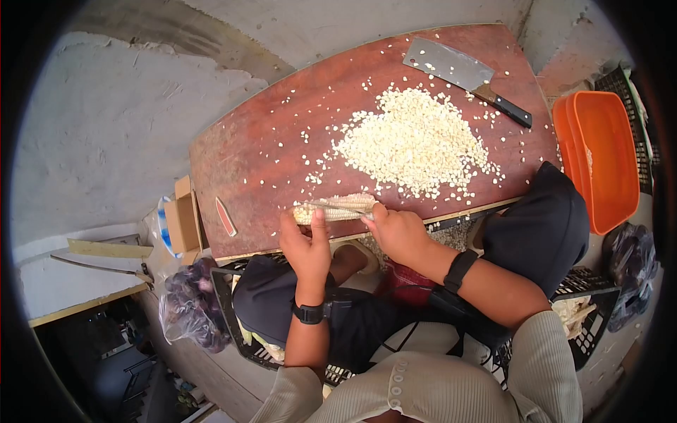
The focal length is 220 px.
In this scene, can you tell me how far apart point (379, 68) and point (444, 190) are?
0.909 ft

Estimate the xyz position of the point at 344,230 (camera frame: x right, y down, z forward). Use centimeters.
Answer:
(1.2, 3.6, 44.5)

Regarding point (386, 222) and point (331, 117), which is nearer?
point (386, 222)

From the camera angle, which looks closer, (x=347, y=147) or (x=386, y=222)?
(x=386, y=222)

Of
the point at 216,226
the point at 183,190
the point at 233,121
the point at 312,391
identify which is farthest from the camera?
the point at 183,190

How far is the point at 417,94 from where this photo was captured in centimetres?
34.6

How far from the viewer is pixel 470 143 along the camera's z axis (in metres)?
0.333

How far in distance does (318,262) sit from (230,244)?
38.9cm

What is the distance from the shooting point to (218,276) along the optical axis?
0.687 m

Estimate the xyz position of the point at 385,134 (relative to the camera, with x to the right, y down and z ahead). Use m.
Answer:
(0.086, -0.145, 0.373)

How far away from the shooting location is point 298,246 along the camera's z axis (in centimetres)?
29.6

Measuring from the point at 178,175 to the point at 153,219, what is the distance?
87.8cm

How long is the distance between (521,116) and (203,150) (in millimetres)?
811

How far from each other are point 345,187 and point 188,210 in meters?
0.756

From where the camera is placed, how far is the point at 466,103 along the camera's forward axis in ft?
1.063

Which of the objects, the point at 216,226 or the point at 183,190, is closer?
the point at 216,226

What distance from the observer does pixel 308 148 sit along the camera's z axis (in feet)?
1.439

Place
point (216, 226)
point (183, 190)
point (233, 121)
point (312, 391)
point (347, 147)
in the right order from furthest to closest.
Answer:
point (183, 190) → point (216, 226) → point (233, 121) → point (347, 147) → point (312, 391)

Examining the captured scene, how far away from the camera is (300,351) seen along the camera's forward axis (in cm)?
31.2

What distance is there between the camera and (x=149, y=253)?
4.936ft

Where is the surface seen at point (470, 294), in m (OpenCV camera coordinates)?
(0.188, 0.116, 0.250)

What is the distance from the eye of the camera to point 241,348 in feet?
2.416

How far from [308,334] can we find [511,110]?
55.2 cm
